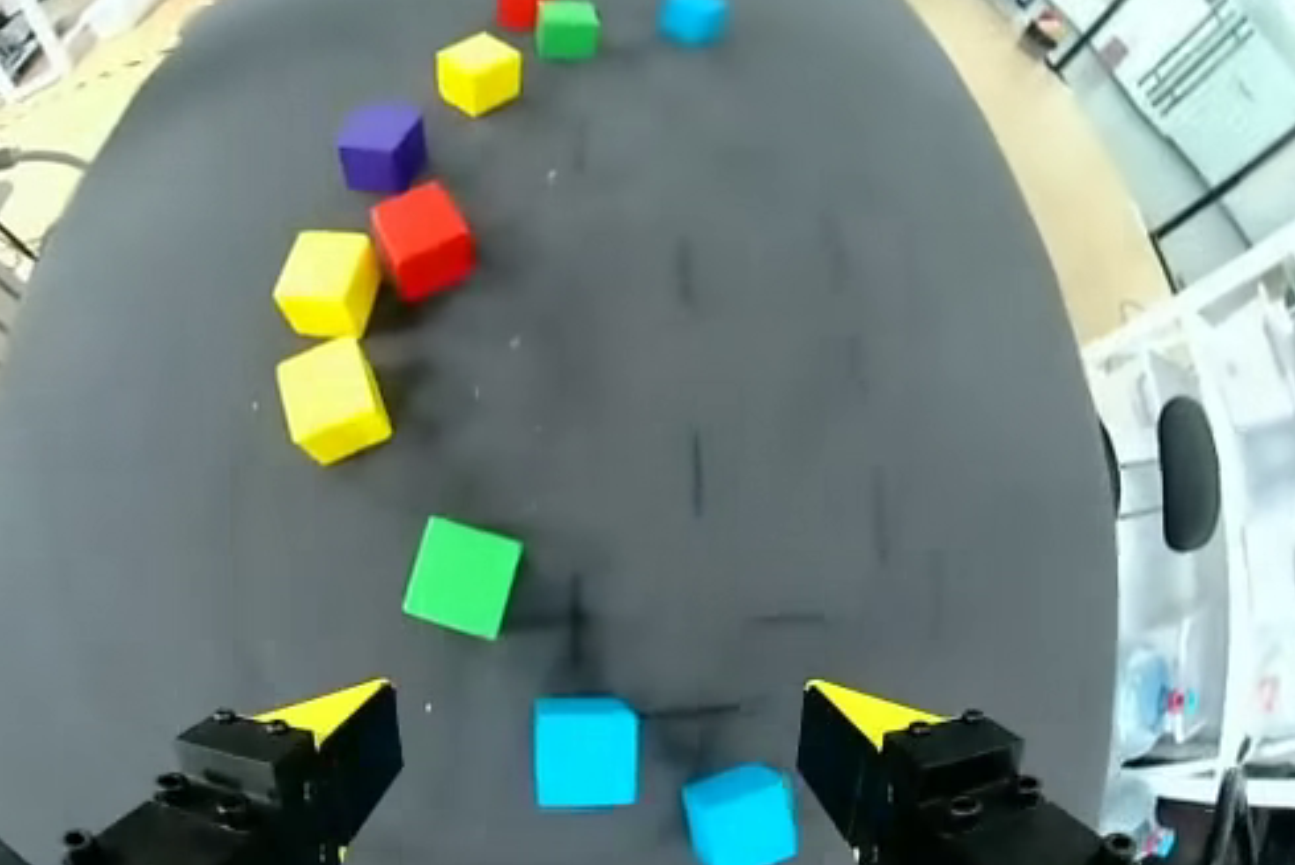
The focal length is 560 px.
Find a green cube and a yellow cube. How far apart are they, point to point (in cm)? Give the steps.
Green cube: pixel (463, 564), depth ≈ 15.8 cm
Yellow cube: pixel (329, 392), depth ≈ 16.1 cm
Offset in the image plane ≈ 7.2 cm
Depth offset = 16.1 - 15.8 = 0.3 cm
Distance = √(offset in the image plane² + depth offset²) = √(7.2² + 0.3²) = 7.2 cm
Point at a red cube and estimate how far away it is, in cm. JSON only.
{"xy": [424, 234], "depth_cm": 17.9}
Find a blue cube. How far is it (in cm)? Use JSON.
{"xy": [582, 736], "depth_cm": 15.2}
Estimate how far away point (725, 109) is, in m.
0.258
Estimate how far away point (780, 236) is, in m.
0.242
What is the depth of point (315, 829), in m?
0.063
